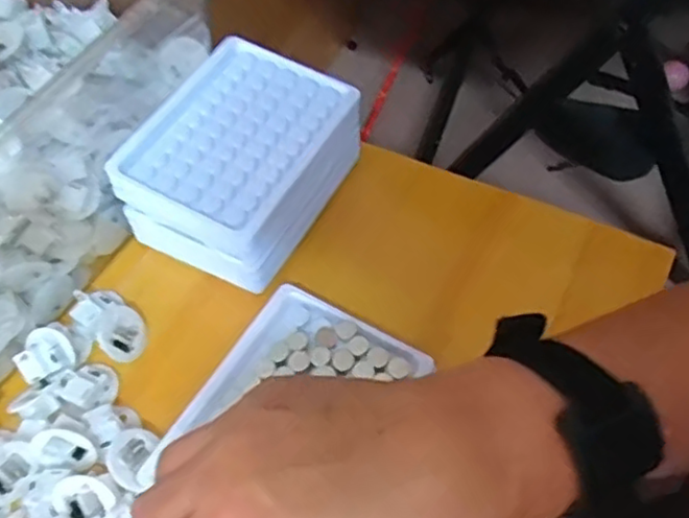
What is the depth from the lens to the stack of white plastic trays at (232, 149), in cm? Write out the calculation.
Edges: (302, 64), (165, 254)
Real span across the line of sight ≈ 14.5 cm
Span in pixels = √((302 - 165)² + (254 - 64)²) = 234 px
Focal length ≈ 690 px
Distance = focal length · real span / span in pixels = 690 · 14.5 / 234 = 42.8 cm
